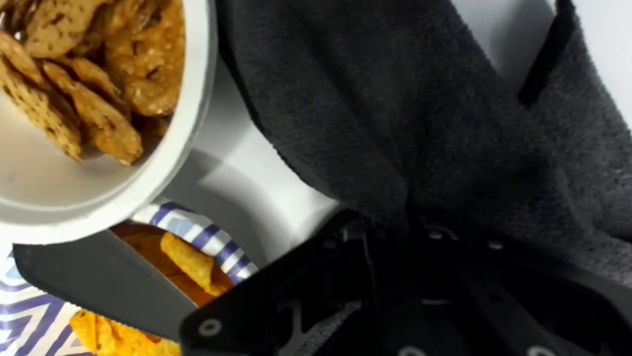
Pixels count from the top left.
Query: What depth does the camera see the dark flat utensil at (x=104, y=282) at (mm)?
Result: About 163mm
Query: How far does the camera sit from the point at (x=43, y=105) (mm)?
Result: About 149mm
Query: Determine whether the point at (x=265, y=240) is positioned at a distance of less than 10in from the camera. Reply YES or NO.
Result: YES
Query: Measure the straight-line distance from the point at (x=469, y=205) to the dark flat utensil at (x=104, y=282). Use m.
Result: About 0.163m
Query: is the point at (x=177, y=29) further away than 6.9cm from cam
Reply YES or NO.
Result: YES
